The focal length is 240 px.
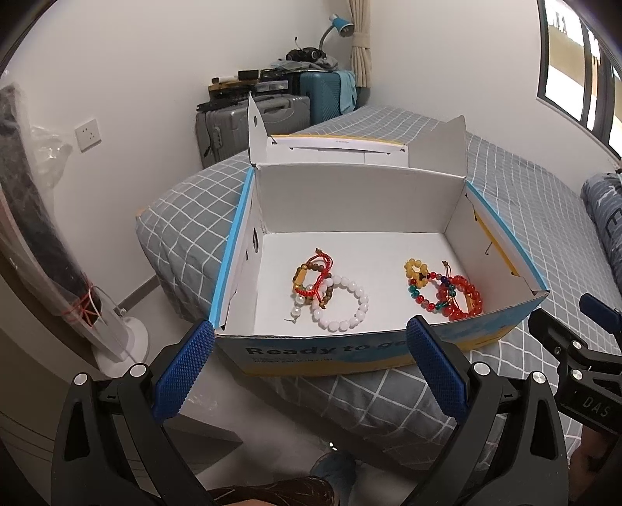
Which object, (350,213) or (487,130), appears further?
(487,130)

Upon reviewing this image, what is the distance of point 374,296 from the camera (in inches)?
11.89

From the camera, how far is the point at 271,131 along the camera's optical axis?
2.688 feet

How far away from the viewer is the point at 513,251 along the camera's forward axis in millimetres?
222

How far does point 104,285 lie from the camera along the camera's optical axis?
2.373 feet

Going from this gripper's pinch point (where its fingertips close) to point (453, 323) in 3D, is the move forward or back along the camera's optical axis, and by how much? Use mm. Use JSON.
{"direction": "forward", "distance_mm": 24}

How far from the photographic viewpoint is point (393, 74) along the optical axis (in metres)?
1.000

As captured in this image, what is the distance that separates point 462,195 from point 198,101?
0.965 meters

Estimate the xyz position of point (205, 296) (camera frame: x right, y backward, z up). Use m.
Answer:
(-0.159, -0.338, -0.060)

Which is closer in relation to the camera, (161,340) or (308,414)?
(308,414)

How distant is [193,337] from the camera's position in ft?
0.287

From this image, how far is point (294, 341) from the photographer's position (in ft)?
0.490

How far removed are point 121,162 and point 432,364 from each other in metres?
0.974

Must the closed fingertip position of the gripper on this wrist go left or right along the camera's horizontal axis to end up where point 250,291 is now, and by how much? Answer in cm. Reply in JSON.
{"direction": "left", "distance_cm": 6.8}

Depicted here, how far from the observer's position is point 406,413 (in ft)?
0.695

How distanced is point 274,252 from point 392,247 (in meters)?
0.185

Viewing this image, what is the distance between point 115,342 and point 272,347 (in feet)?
2.882

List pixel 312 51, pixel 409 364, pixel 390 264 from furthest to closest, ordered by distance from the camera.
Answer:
pixel 312 51 → pixel 390 264 → pixel 409 364

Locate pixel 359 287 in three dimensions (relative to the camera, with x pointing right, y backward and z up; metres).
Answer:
(0.066, -0.305, -0.040)

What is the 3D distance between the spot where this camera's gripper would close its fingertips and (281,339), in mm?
30

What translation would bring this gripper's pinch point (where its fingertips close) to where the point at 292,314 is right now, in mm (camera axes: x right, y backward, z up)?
(-20, -148, -35)

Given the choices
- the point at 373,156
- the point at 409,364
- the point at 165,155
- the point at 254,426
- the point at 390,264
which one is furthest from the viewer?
the point at 165,155

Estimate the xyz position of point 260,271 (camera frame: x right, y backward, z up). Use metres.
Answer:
(-0.068, -0.328, -0.020)

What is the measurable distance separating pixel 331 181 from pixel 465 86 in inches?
47.59

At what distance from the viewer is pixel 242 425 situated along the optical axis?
60.1cm

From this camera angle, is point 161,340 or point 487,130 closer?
point 161,340

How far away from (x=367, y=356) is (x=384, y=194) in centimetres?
24.2
